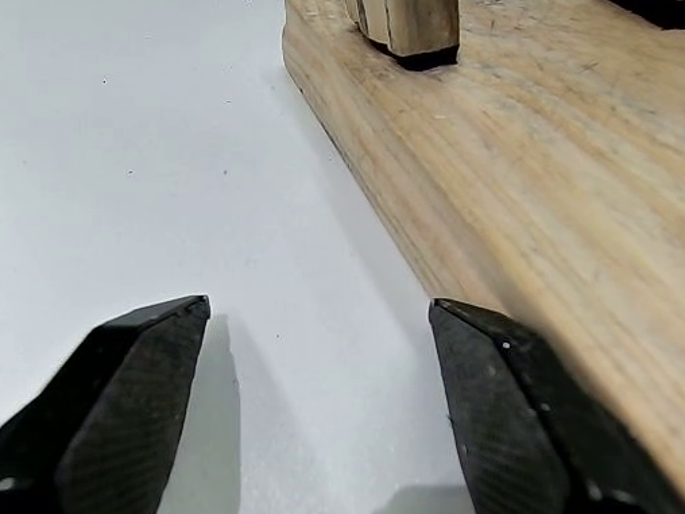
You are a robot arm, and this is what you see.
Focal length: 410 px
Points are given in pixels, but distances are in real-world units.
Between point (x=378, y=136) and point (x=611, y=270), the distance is 7.0 cm.
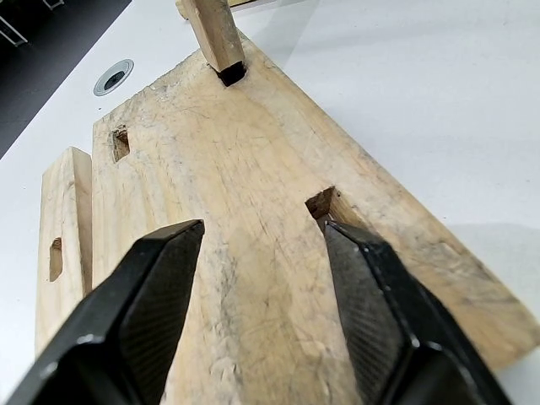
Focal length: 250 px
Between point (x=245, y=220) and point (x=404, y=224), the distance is 6.4 cm.
